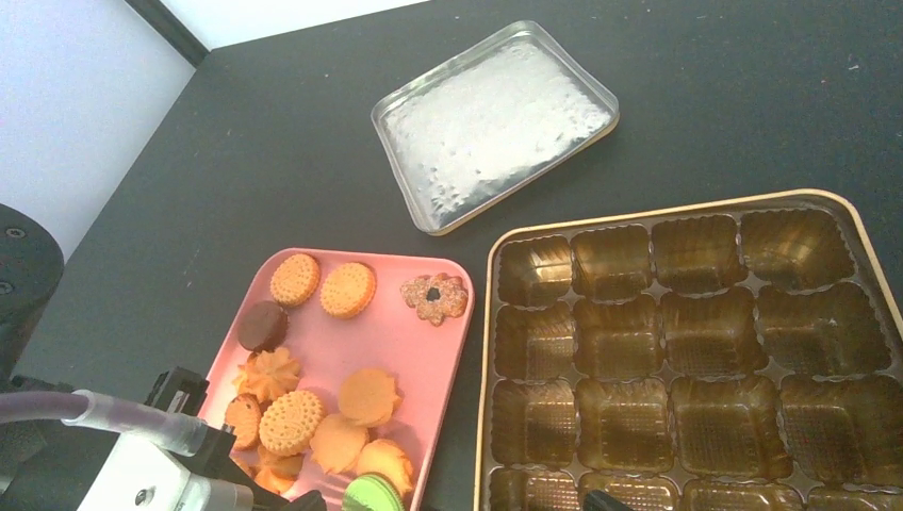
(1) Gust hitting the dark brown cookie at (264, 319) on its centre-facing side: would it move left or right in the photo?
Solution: Left
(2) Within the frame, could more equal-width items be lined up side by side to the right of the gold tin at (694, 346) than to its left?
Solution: No
